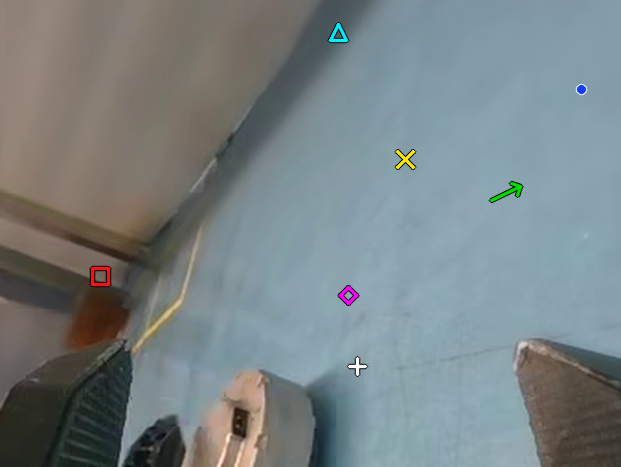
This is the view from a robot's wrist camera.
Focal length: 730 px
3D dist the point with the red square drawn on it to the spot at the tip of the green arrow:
34.0 in
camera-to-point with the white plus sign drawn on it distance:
13.0 in
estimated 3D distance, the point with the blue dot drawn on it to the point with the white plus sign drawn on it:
5.8 in
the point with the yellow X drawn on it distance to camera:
14.8 in
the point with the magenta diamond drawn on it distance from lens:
14.6 in
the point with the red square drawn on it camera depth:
41.0 in
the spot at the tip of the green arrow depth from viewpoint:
10.8 in
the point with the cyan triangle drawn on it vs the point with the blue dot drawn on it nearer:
The point with the blue dot drawn on it
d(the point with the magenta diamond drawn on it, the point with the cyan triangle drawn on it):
11.2 in
